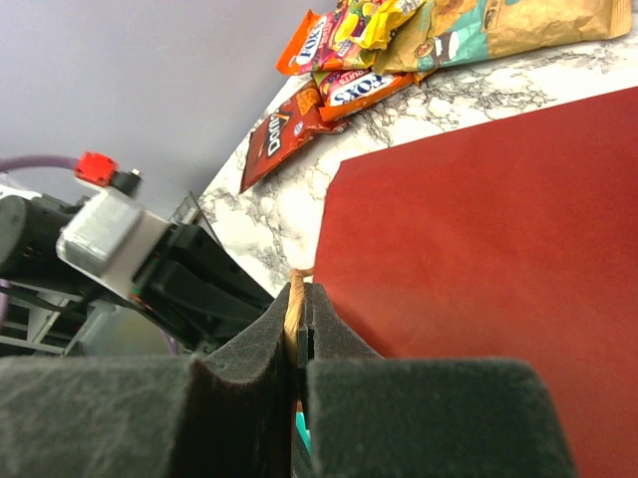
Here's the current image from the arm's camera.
<question>How far is the spot at column 268, row 123 from where the picture was taken?</question>
<answer>68.4 centimeters</answer>
<question>How far off is the spot at column 370, row 56 from whoever took this picture?</question>
<answer>53.8 centimeters</answer>
<question>How far back from the lens is the spot at column 589, row 247?</question>
<answer>15.5 centimeters</answer>
<question>Out of the spot at column 42, row 46 and the spot at column 529, row 297, which is closer in?</question>
<answer>the spot at column 529, row 297</answer>
<question>Is the camera more than 100 centimeters away from the spot at column 267, row 250?</question>
<answer>no</answer>
<question>How far away from the viewer does the spot at column 100, row 171 sit?</question>
<answer>21.5 centimeters</answer>
